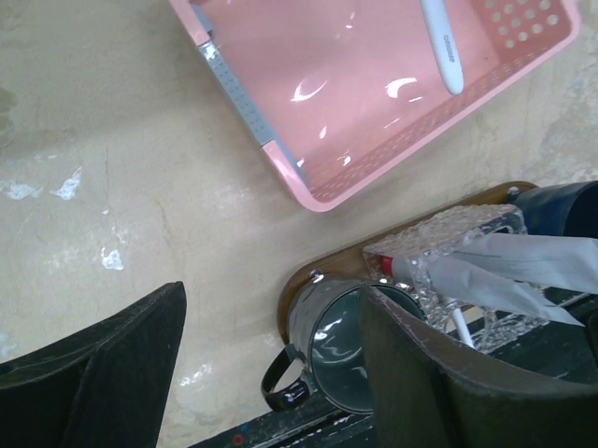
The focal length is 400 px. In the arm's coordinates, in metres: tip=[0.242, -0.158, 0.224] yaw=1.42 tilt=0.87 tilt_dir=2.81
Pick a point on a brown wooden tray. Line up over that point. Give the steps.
Brown wooden tray: pixel (342, 261)
Spot straight below the gripper: (229, 255)
Error right in the image ≈ 0.097 m
Error up in the image ≈ -0.004 m
Image right, in the arm's axes = (cos(yaw), sin(yaw)) = (cos(1.42), sin(1.42)) = (0.150, 0.989)
Image up, in the arm's axes = (-sin(yaw), cos(yaw)) = (-0.989, 0.150)
Move = error right × image right + error up × image up = 0.097 × (0.150, 0.989) + (-0.004) × (-0.989, 0.150) = (0.019, 0.095) m
New position = tip + move = (0.242, -0.158) + (0.019, 0.095) = (0.261, -0.063) m
Distance to move = √(0.019² + 0.095²) = 0.097 m
Lined up before the move (within 0.02 m)? 0.097 ≥ 0.02, so no
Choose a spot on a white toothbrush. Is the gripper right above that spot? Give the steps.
White toothbrush: pixel (447, 60)
Spot straight below the gripper: (229, 255)
Error right in the image ≈ 0.115 m
Error up in the image ≈ 0.125 m
Image right, in the arm's axes = (cos(yaw), sin(yaw)) = (cos(1.42), sin(1.42)) = (0.150, 0.989)
Image up, in the arm's axes = (-sin(yaw), cos(yaw)) = (-0.989, 0.150)
Move = error right × image right + error up × image up = 0.115 × (0.150, 0.989) + 0.125 × (-0.989, 0.150) = (-0.106, 0.132) m
New position = tip + move = (0.242, -0.158) + (-0.106, 0.132) = (0.136, -0.026) m
Distance to move = √((-0.106)² + 0.132²) = 0.169 m
Lined up (within 0.02 m)? 0.169 ≥ 0.02, so no
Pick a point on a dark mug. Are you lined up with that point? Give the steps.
Dark mug: pixel (592, 209)
Spot straight below the gripper: (229, 255)
Error right in the image ≈ 0.314 m
Error up in the image ≈ 0.045 m
Image right, in the arm's axes = (cos(yaw), sin(yaw)) = (cos(1.42), sin(1.42)) = (0.150, 0.989)
Image up, in the arm's axes = (-sin(yaw), cos(yaw)) = (-0.989, 0.150)
Move = error right × image right + error up × image up = 0.314 × (0.150, 0.989) + 0.045 × (-0.989, 0.150) = (0.003, 0.317) m
New position = tip + move = (0.242, -0.158) + (0.003, 0.317) = (0.245, 0.159) m
Distance to move = √(0.003² + 0.317²) = 0.317 m
Lined up (within 0.02 m)? 0.317 ≥ 0.02, so no
